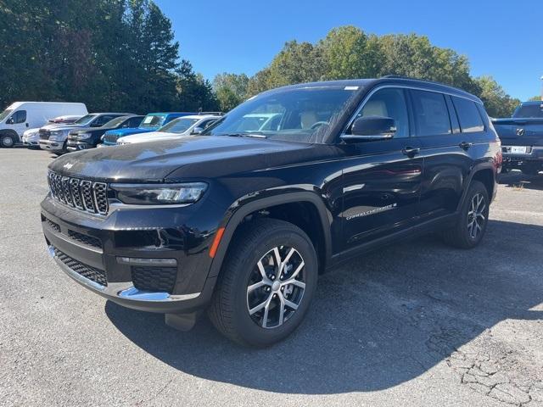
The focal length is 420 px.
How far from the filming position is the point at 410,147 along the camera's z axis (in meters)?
3.91

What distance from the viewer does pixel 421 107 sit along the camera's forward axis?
426cm

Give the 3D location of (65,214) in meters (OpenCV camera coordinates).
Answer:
(-1.38, 0.08, 2.83)

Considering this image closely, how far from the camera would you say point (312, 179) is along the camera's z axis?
9.89ft

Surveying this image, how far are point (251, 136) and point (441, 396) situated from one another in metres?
2.38

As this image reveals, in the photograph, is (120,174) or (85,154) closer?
(120,174)

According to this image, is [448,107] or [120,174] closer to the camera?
[120,174]

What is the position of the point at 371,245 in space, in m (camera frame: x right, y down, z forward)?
(0.86, 0.36, 3.63)

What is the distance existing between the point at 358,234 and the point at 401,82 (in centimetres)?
164

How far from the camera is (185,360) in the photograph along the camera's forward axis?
2.74m

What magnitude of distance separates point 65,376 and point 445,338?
2558 millimetres

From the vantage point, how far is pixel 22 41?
3038cm

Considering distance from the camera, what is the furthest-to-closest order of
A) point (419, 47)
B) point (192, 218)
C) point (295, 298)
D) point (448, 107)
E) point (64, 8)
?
point (419, 47) → point (64, 8) → point (448, 107) → point (295, 298) → point (192, 218)

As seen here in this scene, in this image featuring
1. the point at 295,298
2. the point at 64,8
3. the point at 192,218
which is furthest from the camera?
the point at 64,8

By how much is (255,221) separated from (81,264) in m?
1.17

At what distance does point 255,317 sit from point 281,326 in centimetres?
22

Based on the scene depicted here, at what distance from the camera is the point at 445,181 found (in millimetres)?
4441

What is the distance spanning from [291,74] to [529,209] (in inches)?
2162

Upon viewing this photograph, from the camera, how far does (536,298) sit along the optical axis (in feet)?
12.3

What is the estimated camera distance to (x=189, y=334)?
3.06m

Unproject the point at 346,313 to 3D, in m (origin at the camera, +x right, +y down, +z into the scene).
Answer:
(0.61, 0.90, 3.43)

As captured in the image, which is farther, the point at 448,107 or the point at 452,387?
the point at 448,107

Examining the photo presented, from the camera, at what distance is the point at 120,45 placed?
42.9 m
